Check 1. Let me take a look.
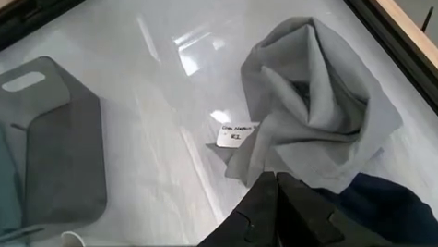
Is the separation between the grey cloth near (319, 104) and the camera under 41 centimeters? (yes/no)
yes

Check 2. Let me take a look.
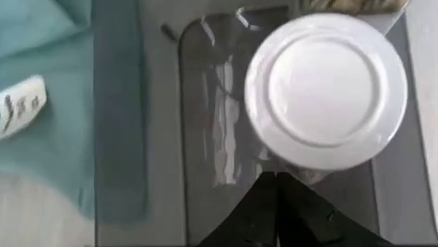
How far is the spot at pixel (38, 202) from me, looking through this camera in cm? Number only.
21.8

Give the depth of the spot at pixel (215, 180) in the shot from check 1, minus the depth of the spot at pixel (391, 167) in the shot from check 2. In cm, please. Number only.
15.7

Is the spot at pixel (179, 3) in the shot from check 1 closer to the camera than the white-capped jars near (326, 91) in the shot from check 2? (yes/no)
no

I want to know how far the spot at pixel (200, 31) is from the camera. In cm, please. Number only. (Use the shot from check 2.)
20.9

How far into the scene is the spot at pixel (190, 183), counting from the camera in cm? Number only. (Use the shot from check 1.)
33.9

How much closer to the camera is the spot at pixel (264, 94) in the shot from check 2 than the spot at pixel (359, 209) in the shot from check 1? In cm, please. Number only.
14.7

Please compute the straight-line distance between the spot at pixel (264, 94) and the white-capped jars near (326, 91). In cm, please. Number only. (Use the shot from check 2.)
2.2

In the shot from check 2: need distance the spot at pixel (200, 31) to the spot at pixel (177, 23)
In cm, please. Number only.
1.8

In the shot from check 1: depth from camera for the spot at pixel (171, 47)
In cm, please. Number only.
42.3

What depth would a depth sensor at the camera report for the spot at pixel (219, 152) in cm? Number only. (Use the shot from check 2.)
19.5

